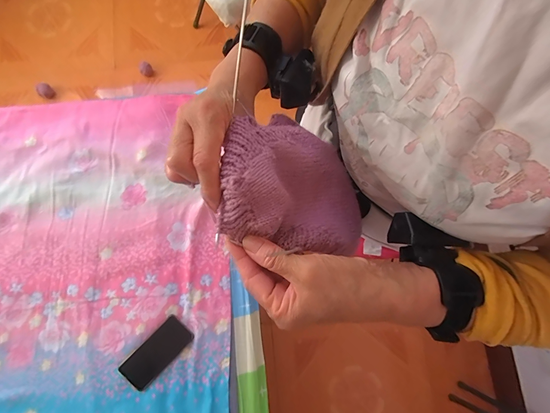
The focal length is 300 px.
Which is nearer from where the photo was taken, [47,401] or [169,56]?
[47,401]

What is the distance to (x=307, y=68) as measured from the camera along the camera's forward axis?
322 millimetres

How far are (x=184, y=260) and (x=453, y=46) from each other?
0.69 metres

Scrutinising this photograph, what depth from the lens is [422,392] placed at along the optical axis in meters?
1.15

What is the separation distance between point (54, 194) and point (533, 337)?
92.1 centimetres

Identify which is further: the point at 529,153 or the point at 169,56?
the point at 169,56

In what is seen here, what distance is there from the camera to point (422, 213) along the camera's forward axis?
25.4 centimetres

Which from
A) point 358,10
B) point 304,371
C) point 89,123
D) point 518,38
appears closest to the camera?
point 518,38

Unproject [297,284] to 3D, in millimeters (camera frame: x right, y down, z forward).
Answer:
(17, 59, 231)

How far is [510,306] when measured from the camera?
0.23 m

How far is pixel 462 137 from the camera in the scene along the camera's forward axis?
191mm

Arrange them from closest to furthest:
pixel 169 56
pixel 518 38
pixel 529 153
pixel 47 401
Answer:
pixel 518 38 → pixel 529 153 → pixel 47 401 → pixel 169 56

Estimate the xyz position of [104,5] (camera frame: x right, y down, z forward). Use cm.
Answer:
(-79.4, -93.6, 141.5)

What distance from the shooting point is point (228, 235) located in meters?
0.25

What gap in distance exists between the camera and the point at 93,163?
0.77 m

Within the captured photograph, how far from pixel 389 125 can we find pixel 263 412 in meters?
0.70

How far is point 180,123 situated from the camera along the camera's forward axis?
0.23 m

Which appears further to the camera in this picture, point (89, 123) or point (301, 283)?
point (89, 123)

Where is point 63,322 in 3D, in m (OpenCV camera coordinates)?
(-0.494, 0.271, 0.709)

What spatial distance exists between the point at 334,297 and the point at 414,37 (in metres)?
0.19

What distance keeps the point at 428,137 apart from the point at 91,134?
2.712 feet

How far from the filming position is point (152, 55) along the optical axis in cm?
140.1

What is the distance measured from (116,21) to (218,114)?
1.58 metres
